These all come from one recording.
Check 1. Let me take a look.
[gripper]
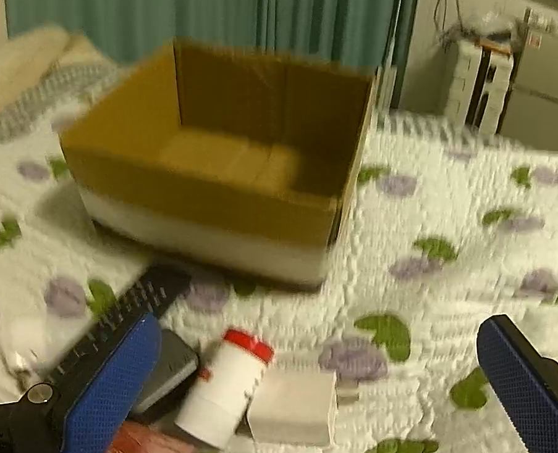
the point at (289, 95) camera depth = 37.7 centimetres
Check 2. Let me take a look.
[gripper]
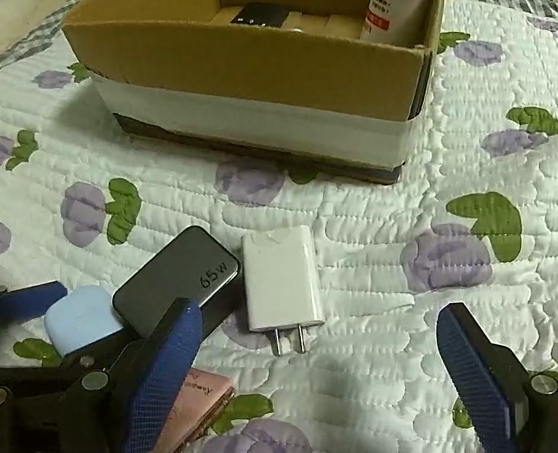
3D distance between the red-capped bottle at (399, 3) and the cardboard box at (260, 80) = 9.7 centimetres
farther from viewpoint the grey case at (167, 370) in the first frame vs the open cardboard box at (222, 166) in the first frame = the open cardboard box
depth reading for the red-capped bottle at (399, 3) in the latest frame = 18.6 centimetres
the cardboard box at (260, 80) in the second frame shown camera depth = 18.0 centimetres
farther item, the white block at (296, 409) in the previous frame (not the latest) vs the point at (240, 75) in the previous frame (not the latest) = the point at (240, 75) in the previous frame (not the latest)
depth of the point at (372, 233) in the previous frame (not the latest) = 35.3 centimetres
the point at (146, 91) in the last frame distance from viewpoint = 21.5 centimetres
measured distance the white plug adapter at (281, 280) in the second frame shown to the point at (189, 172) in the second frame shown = 10.1 centimetres
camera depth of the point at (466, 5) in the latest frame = 30.9 centimetres
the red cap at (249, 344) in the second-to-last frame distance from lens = 23.3 centimetres
